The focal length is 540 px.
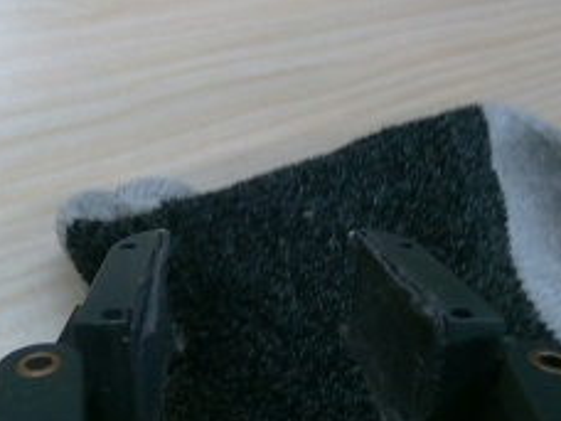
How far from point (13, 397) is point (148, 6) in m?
0.23

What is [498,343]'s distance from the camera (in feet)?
0.23

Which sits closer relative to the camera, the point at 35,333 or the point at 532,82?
the point at 35,333

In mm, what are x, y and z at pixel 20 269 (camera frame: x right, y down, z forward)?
(-90, 20, 175)

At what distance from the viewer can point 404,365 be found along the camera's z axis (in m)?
0.08

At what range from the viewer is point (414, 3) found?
326 millimetres

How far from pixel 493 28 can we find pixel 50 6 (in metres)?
0.25

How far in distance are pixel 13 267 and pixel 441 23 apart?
0.888 feet

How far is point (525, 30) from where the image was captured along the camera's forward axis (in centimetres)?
35.0

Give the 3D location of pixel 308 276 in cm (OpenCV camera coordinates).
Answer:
(0.8, 2.1, 16.9)

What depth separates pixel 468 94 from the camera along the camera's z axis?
11.97 inches

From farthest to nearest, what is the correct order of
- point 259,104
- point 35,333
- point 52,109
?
1. point 259,104
2. point 52,109
3. point 35,333

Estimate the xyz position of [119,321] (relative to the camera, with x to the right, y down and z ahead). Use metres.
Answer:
(-0.021, 0.015, 0.068)

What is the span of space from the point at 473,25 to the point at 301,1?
111 millimetres

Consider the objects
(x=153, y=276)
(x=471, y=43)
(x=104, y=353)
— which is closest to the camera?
(x=104, y=353)

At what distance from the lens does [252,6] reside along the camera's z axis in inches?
10.94

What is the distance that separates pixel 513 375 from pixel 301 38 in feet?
0.79

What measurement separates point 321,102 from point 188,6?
8.0cm

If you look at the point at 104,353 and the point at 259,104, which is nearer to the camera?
the point at 104,353

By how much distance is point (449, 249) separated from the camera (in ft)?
0.61

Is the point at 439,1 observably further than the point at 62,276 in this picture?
Yes

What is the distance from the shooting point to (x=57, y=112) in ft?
0.69

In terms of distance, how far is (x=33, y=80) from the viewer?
0.694 ft
